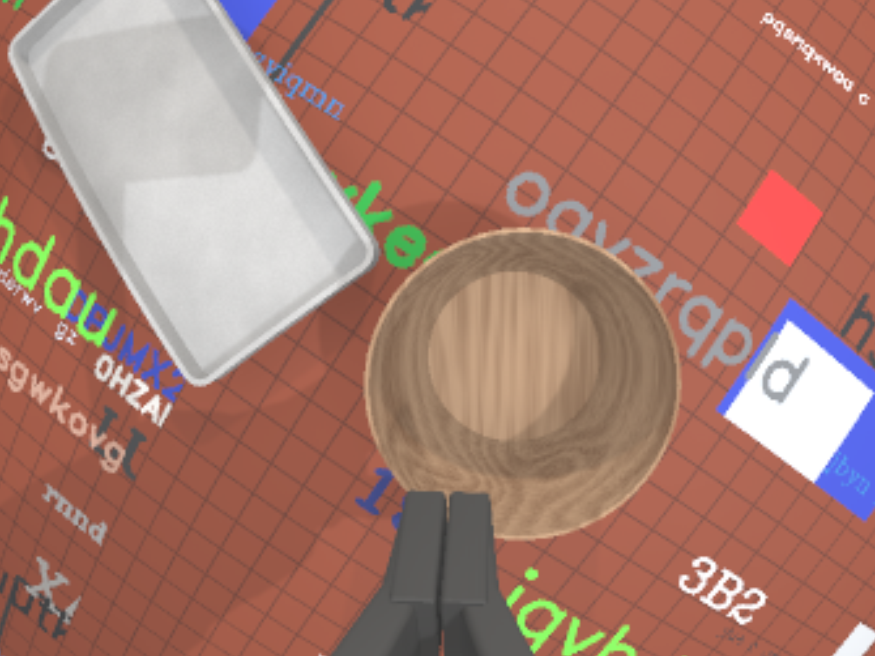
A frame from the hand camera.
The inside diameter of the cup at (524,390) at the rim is 8.1 cm.
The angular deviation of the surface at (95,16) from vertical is 90 degrees.
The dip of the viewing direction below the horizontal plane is 83 degrees.
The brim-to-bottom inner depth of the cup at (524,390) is 5.9 cm.
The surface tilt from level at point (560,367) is 0 degrees.
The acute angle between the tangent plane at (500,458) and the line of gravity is 15 degrees.
